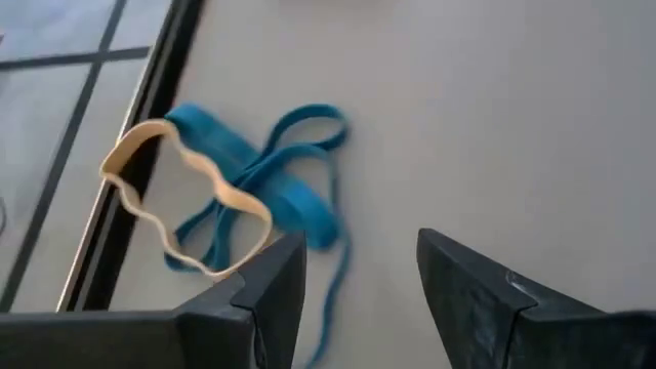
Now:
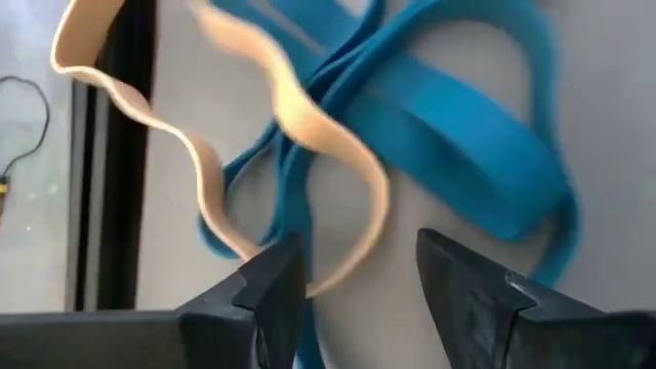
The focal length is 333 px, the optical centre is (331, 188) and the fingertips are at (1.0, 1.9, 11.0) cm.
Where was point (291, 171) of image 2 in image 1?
[221, 221]
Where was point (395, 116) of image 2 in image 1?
[274, 197]
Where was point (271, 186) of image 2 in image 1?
[209, 232]
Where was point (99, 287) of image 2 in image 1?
[86, 300]
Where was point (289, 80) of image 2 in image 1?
[220, 180]
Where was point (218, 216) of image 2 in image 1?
[177, 250]
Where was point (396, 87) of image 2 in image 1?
[275, 183]
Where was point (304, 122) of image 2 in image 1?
[232, 195]
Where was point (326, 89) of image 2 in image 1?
[241, 185]
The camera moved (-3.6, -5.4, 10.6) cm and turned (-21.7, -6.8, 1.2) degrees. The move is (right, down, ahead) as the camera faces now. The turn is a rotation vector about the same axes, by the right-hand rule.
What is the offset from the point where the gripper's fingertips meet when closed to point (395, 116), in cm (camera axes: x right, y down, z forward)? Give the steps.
Same point in image 1: (274, 197)
Lens distortion: small
Without the rotation = (274, 197) rotated by (21.7, 6.8, -1.2) degrees = (311, 67)
Disparity in x = 311 − 395 = -84 px
Pixels from centre = 311 − 331 = -20 px
Depth = (focal length × move right − pixels from centre × move ahead) ÷ disparity = (333 × (-3.6) − (-20) × 10.6) ÷ (-84) = (-1198.8 − (-212)) ÷ (-84) = -986.8 ÷ (-84) = 11.7 cm
Right of the camera = (x − centre x) × depth ÷ focal length = (395 − 331) × 11.7 ÷ 333 = 2.2 cm
Down from the camera = (y − centre y) × depth ÷ focal length = (116 − 188) × 11.7 ÷ 333 = -2.5 cm
Offset = (right, down, depth) − fingertips = (2.2, -2.5, 11.7) − (1.0, 1.9, 11.0) = (1.2, -4.4, 0.7) cm
Would the fingertips close on that exact spot? no
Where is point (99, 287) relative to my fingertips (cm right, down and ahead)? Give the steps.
Same point in image 1: (86, 300)
Lens distortion: small
Without the rotation = (86, 300) rotated by (21.7, 6.8, -1.2) degrees = (153, 171)
Disparity in y = 171 − 287 = -116 px
Pixels from centre = 171 − 188 = -17 px
Depth = (focal length × move down − pixels from centre × move ahead) ÷ disparity = (333 × (-5.4) − (-17) × 10.6) ÷ (-116) = (-1798.2 − (-180.2)) ÷ (-116) = -1618 ÷ (-116) = 13.9 cm
Right of the camera = (x − centre x) × depth ÷ focal length = (99 − 331) × 13.9 ÷ 333 = -9.7 cm
Down from the camera = (y − centre y) × depth ÷ focal length = (287 − 188) × 13.9 ÷ 333 = 4.1 cm
Offset = (right, down, depth) − fingertips = (-9.7, 4.1, 13.9) − (1.0, 1.9, 11.0) = (-10.7, 2.2, 2.9) cm
Would the fingertips close on that exact spot? no
